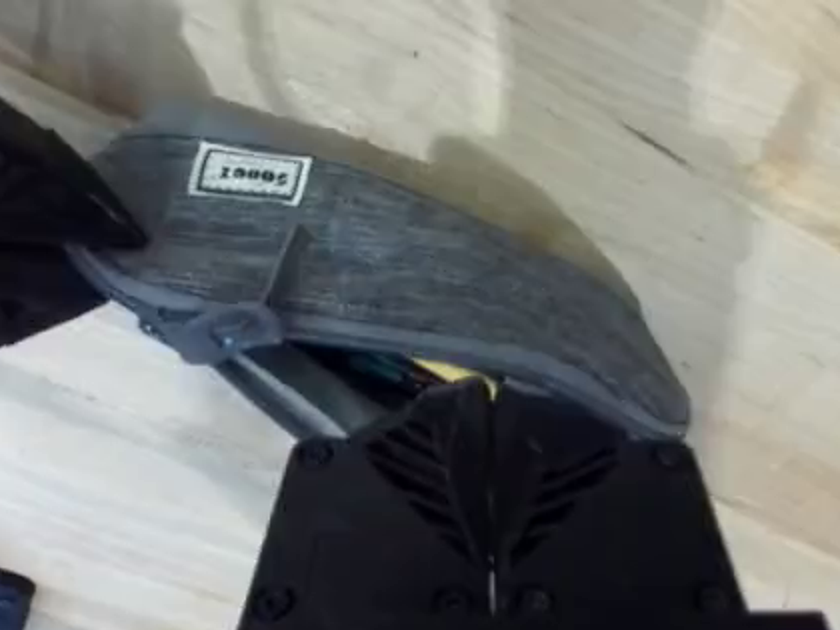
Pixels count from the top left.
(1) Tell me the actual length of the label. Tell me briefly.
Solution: Estimated 3.6 cm.
